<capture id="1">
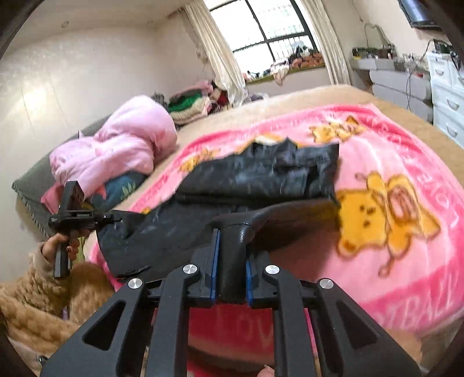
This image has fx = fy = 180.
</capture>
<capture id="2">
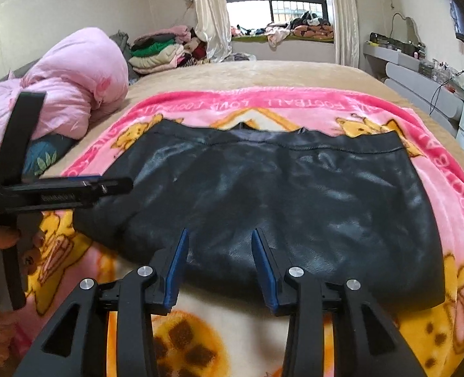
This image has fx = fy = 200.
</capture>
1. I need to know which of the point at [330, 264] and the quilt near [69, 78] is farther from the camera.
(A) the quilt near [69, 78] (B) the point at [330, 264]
A
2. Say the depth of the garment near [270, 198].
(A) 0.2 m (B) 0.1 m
A
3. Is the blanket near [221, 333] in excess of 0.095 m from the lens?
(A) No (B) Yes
B
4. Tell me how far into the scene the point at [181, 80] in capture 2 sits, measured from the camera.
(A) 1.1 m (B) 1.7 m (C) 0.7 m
A
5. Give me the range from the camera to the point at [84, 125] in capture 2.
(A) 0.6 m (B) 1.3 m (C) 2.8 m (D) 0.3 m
A
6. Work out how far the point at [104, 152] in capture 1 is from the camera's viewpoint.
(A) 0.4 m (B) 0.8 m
B
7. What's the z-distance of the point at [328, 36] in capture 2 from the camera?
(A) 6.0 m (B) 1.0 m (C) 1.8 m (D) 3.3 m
C
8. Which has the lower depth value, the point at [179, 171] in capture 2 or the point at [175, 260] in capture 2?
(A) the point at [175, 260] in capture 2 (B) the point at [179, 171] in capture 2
A
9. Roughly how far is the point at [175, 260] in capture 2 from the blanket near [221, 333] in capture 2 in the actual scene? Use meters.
0.1 m.
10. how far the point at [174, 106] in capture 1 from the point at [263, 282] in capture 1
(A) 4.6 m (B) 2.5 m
B
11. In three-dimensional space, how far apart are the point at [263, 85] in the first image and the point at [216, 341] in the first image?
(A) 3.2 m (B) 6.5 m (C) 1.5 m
A
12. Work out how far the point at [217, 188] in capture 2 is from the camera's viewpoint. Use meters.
0.2 m.
